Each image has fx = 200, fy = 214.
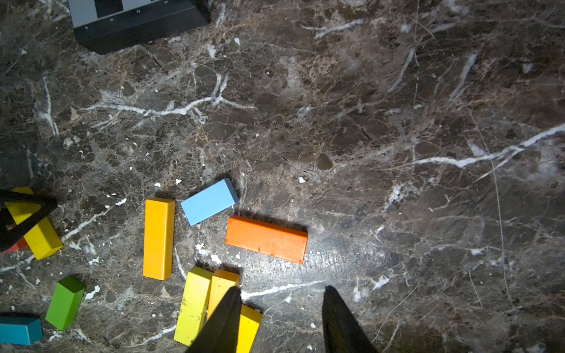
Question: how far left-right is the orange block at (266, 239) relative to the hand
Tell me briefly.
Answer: About 1.6 cm left.

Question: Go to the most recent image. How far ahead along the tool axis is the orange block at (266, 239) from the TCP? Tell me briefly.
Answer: Looks like 10.1 cm.

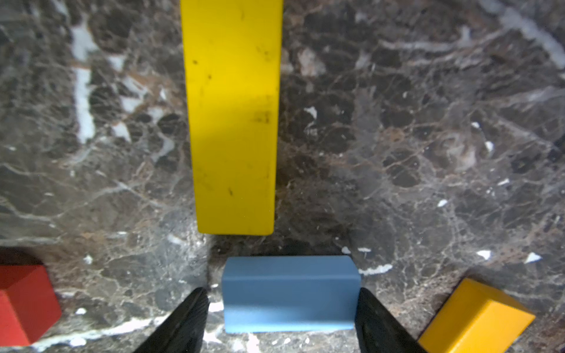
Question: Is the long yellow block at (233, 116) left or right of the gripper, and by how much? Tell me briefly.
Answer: Probably 1.6 cm left.

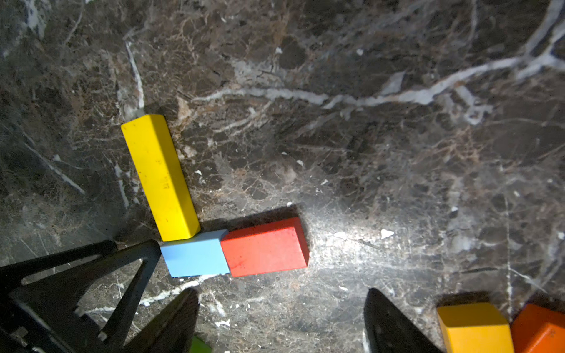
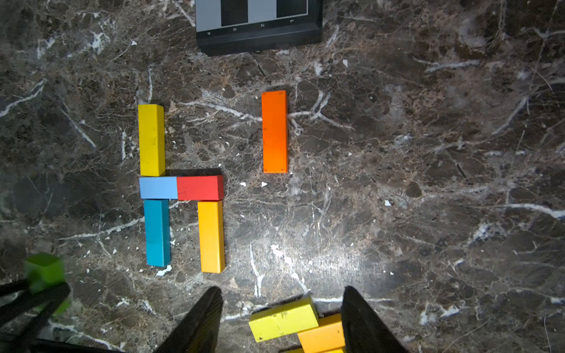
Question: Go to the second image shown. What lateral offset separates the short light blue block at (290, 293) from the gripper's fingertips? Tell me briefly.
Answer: 0.4 cm right, roughly.

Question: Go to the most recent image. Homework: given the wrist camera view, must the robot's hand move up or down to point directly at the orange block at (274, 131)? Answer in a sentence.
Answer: Camera frame says up.

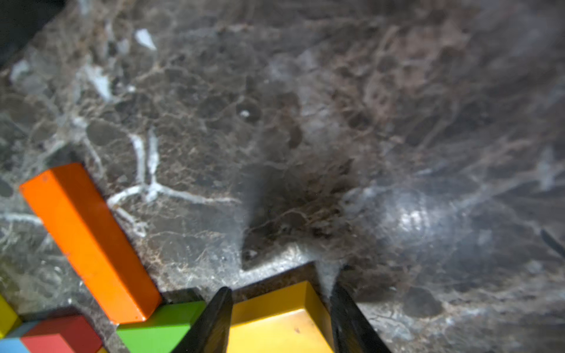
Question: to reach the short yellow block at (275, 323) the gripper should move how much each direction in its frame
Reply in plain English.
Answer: 0.2 cm left, 0.7 cm down and 1.0 cm back from the fingertips.

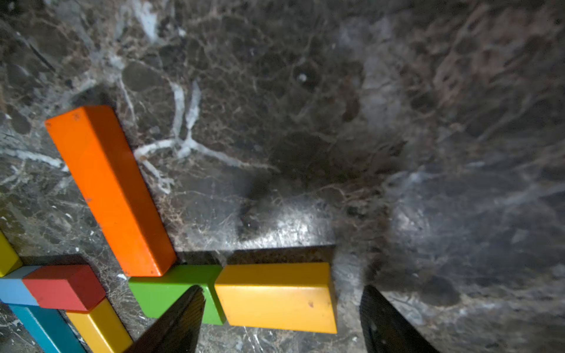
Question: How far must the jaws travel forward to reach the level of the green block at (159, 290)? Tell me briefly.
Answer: Roughly 1.5 cm ahead of the tips.

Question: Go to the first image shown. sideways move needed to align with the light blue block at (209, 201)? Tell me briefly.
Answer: About 7.9 cm left.

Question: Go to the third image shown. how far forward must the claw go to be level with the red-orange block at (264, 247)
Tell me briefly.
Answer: Around 4.1 cm forward.

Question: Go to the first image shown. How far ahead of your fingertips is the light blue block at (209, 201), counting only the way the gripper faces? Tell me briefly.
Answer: Roughly 12.2 cm.

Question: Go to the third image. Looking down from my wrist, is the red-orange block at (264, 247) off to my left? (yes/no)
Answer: yes

